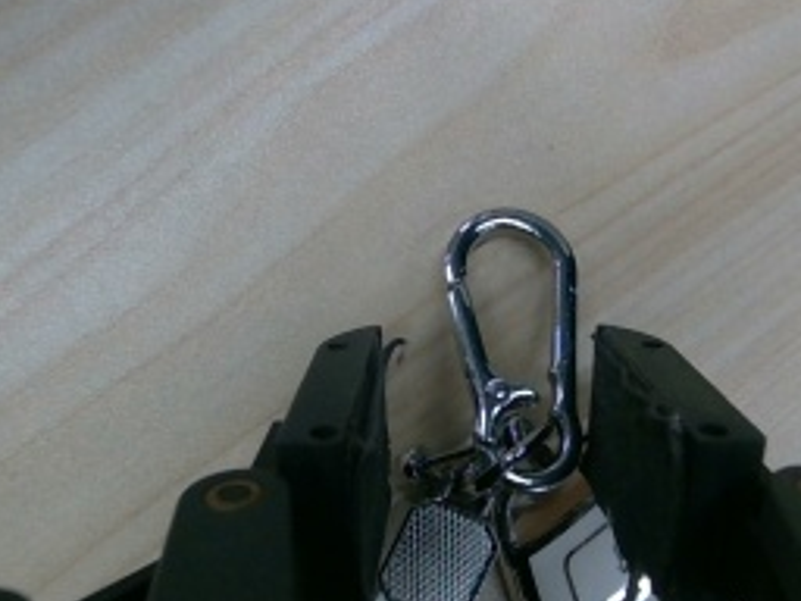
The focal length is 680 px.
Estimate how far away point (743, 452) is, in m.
0.067
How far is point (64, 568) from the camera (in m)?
0.108
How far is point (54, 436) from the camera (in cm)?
10.6
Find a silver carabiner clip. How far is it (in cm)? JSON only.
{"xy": [505, 446], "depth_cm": 9.2}
